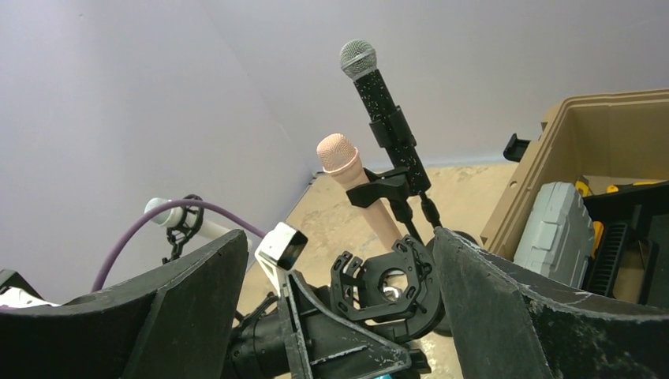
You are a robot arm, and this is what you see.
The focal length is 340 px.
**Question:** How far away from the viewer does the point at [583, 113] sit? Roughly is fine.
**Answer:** From the lens, the point at [583, 113] is about 0.56 meters away.

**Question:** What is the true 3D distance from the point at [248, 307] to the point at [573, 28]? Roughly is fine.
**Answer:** The distance of the point at [248, 307] from the point at [573, 28] is about 0.88 meters.

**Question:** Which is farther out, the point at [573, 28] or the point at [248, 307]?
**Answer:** Of the two, the point at [573, 28] and the point at [248, 307], the farther is the point at [248, 307].

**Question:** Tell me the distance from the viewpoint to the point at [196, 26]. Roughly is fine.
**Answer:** Measured from the camera, the point at [196, 26] is 0.93 meters away.

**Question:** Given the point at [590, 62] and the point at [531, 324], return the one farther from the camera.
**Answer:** Comparing the point at [590, 62] with the point at [531, 324], the object at greater depth is the point at [590, 62].

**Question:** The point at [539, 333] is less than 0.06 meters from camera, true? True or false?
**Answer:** false

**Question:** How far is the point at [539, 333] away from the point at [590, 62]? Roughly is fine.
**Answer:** The real-world distance between the point at [539, 333] and the point at [590, 62] is approximately 0.70 meters.

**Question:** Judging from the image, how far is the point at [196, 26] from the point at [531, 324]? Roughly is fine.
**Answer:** A string stretched from the point at [196, 26] to the point at [531, 324] would measure 1.08 meters.

